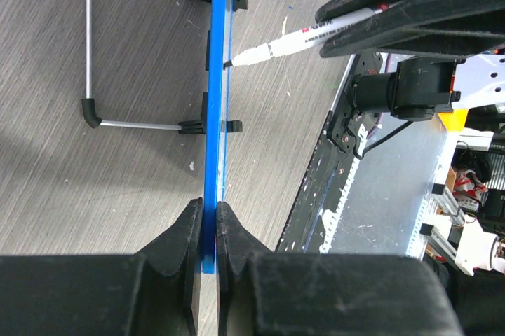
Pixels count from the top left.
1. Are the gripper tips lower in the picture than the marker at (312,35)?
yes
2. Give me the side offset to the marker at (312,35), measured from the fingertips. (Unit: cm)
right by 5.3 centimetres
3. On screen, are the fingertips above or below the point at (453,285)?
above
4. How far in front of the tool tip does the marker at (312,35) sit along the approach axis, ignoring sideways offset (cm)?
around 6.8 centimetres
